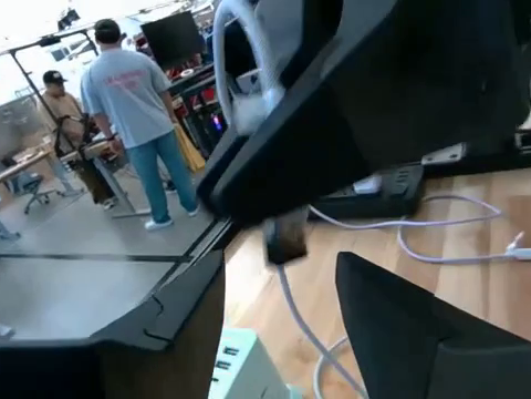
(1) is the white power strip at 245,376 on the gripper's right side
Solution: no
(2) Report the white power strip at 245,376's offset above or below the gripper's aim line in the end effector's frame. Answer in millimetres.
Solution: down 147 mm
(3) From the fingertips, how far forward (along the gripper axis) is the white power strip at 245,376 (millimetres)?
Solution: roughly 99 mm
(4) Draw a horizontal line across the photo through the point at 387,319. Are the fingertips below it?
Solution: no
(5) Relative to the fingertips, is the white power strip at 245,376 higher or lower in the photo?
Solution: lower
